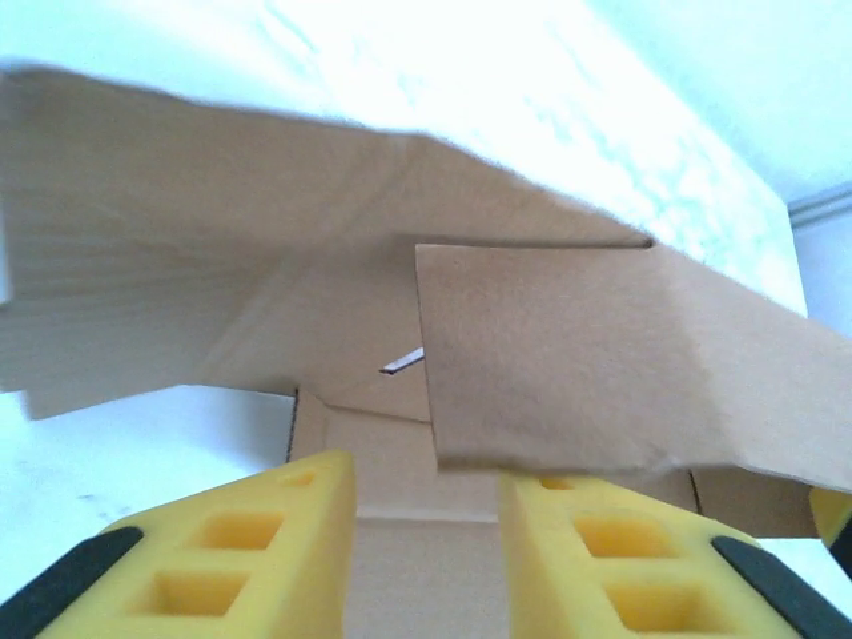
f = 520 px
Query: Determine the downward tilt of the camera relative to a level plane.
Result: 49 degrees
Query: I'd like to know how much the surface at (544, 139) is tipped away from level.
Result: 0 degrees
